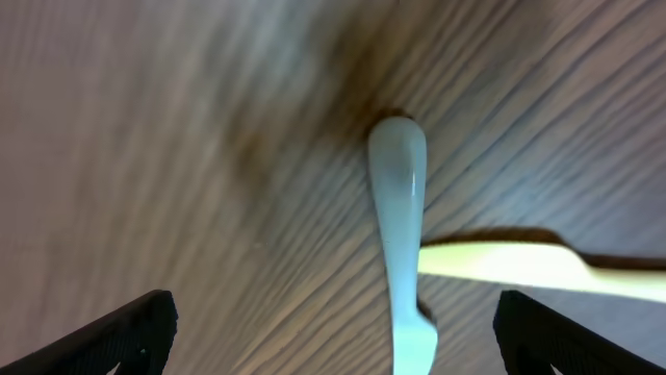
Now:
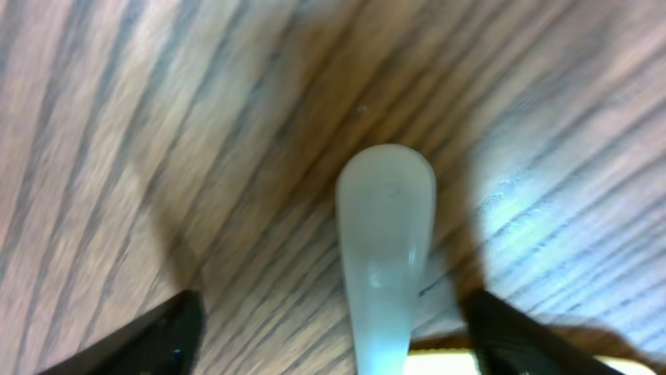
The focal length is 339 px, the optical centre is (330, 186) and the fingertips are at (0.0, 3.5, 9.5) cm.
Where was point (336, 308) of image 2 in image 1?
[368, 225]
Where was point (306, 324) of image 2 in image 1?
[346, 239]
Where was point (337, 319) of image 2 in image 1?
[369, 232]
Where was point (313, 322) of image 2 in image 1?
[351, 237]
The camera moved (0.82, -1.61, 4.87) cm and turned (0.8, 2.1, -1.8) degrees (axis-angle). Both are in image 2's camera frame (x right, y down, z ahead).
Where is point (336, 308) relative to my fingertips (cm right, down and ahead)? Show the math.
Same point in image 1: (368, 225)
Lens distortion: small
Corrected for the turn = (368, 225) rotated by (-0.8, -2.1, 1.8) degrees = (354, 231)
Disparity in y = 231 − 308 = -77 px
Pixels from centre = 231 − 186 = 45 px
Depth = (focal length × move down − pixels from centre × move ahead) / disparity = (339 × (-1.61) − 45 × 4.87) / (-77) = (-545.79 − 219.15) / (-77) = -764.94 / (-77) = 9.9 cm
Right of the camera = (x − centre x) × depth / focal length = (336 − 330) × 9.9 / 339 = 0.2 cm
Down from the camera = (y − centre y) × depth / focal length = (308 − 186) × 9.9 / 339 = 3.6 cm
From the fingertips = (right, down, depth) − fingertips = (0.2, 3.6, 9.9) − (0.0, 3.5, 9.5) = (0.2, 0.1, 0.4) cm
Between the fingers? yes
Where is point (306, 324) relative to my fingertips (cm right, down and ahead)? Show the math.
Same point in image 1: (346, 239)
Lens distortion: small
Corrected for the turn = (346, 239) rotated by (-0.8, -2.1, 1.8) degrees = (332, 244)
Disparity in y = 244 − 324 = -80 px
Pixels from centre = 244 − 186 = 58 px
Depth = (focal length × move down − pixels from centre × move ahead) / disparity = (339 × (-1.61) − 58 × 4.87) / (-80) = (-545.79 − 282.46) / (-80) = -828.25 / (-80) = 10.4 cm
Right of the camera = (x − centre x) × depth / focal length = (306 − 330) × 10.4 / 339 = -0.7 cm
Down from the camera = (y − centre y) × depth / focal length = (324 − 186) × 10.4 / 339 = 4.2 cm
From the fingertips = (right, down, depth) − fingertips = (-0.7, 4.2, 10.4) − (0.0, 3.5, 9.5) = (-0.7, 0.7, 0.9) cm
Between the fingers? maybe
